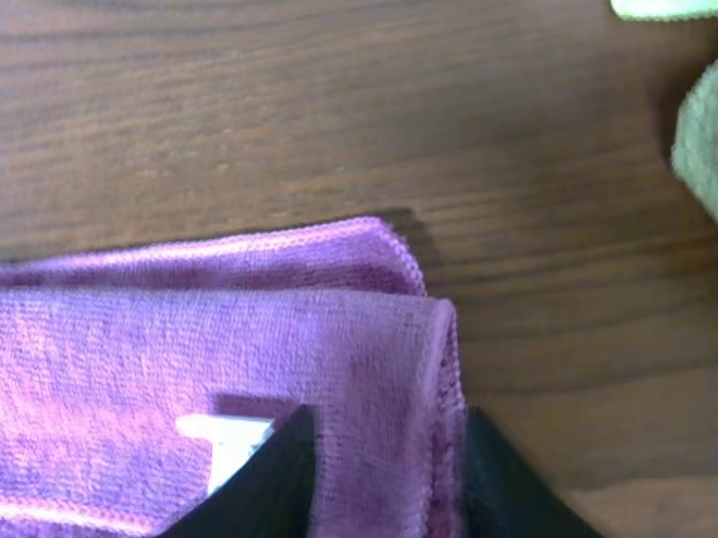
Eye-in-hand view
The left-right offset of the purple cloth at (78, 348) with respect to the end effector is 3.2in left.
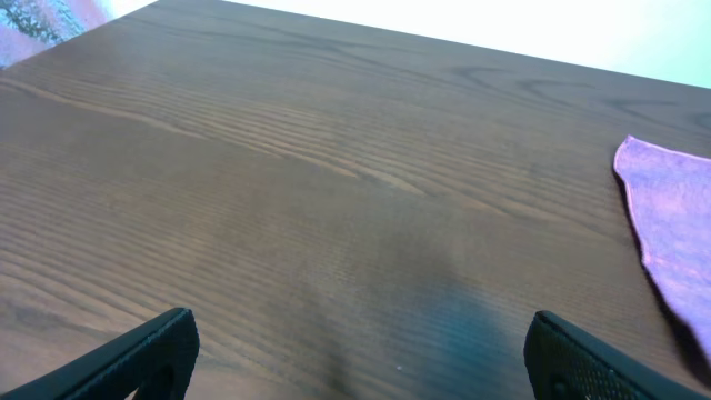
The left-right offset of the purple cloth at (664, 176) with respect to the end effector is 12.1in right.
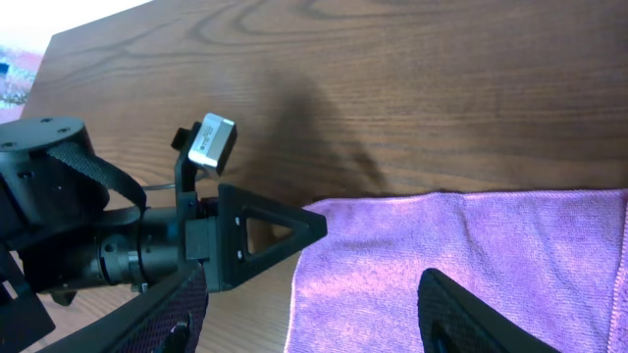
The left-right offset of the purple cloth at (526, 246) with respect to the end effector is 6.2in right.
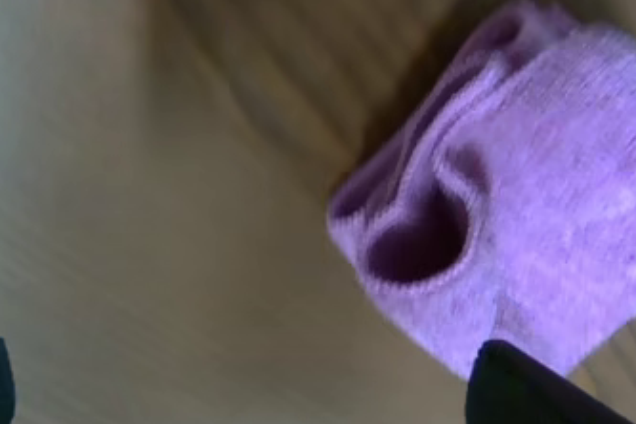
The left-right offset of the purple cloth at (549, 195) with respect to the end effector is 4.1in right.
